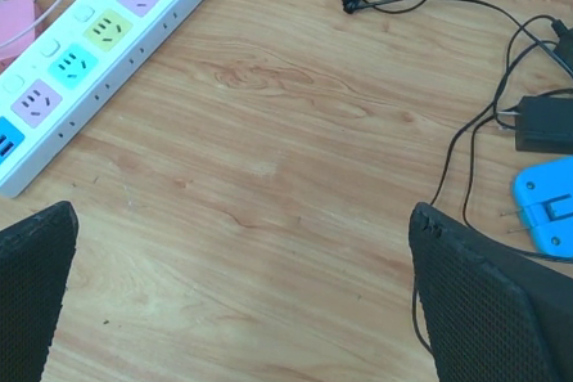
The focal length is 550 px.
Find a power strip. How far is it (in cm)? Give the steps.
Location: (43, 98)
Endpoints: (62, 14), (128, 79)
Size in pixels = sqrt((128 - 62)^2 + (79 - 14)^2) = 93 px
Physical size ≈ 8.3 cm
Distance = focal length * physical size / size in pixels = 550 * 8.3 / 93 = 49.1 cm
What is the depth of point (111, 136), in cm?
46.0
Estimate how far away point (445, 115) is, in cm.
42.4
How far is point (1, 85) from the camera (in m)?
0.46
